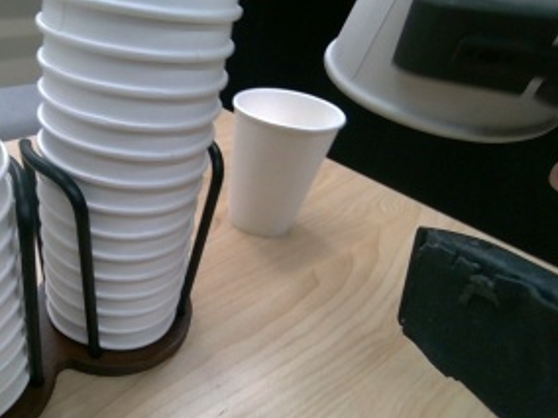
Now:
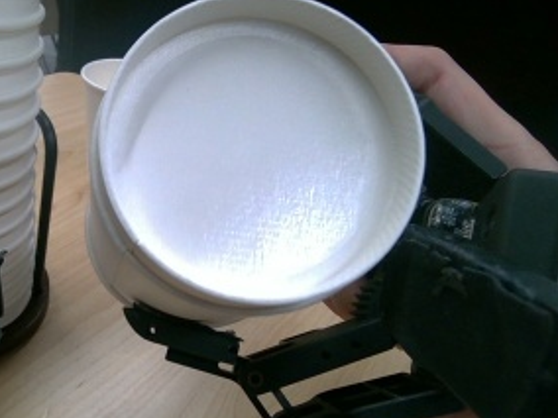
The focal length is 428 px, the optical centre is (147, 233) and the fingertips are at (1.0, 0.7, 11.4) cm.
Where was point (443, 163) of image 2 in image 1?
out of view
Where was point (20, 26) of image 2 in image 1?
[214, 58]
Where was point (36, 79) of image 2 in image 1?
[216, 109]
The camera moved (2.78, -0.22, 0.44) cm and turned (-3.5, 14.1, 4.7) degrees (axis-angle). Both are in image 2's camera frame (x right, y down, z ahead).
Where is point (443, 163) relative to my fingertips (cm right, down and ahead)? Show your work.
In image 1: out of view, so can't triangulate
Depth ~ 13.8 cm
Right of the camera = (x - centre x) * depth / focal length = (443 - 147) * 13.8 / 428 = 9.5 cm
Down from the camera = (y - centre y) * depth / focal length = (163 - 233) * 13.8 / 428 = -2.3 cm
Offset = (right, down, depth) - fingertips = (9.5, -2.3, 13.8) - (1.0, 0.7, 11.4) = (8.5, -3.0, 2.4) cm
Between the fingers? no
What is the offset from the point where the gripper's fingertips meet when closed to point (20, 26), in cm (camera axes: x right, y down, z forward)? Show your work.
In image 1: (214, 58)
Lens distortion: small
Without the rotation = (214, 58) rotated by (3.5, -14.1, -4.7) degrees = (92, 27)
Shift in x = 92 - 20 = 72 px
Pixels from centre = 92 - 147 = -55 px
Depth = (focal length * move right - pixels from centre * move ahead) / shift = (428 * 2.78 - (-55) * 0.44) / 72 = (1189.84 - (-24.2)) / 72 = 1214.04 / 72 = 16.9 cm
Right of the camera = (x - centre x) * depth / focal length = (20 - 147) * 16.9 / 428 = -5.0 cm
Down from the camera = (y - centre y) * depth / focal length = (26 - 233) * 16.9 / 428 = -8.2 cm
Offset = (right, down, depth) - fingertips = (-5.0, -8.2, 16.9) - (1.0, 0.7, 11.4) = (-6.0, -8.9, 5.5) cm
Between the fingers? no
